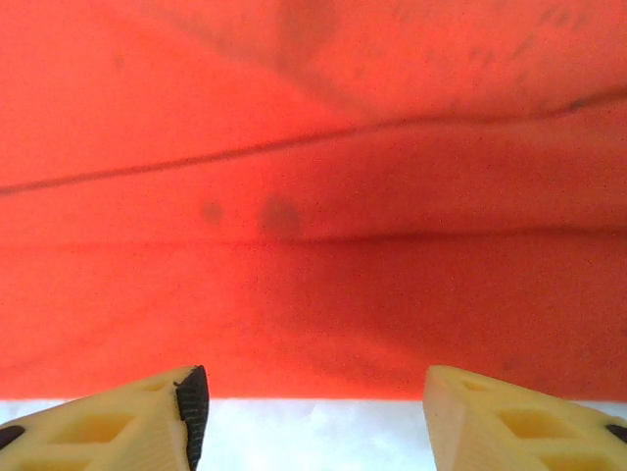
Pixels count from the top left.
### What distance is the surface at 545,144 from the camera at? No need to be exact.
15 cm

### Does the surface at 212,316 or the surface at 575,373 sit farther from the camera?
the surface at 212,316

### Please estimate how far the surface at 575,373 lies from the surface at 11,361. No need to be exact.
26 cm

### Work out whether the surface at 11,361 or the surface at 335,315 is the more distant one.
the surface at 11,361

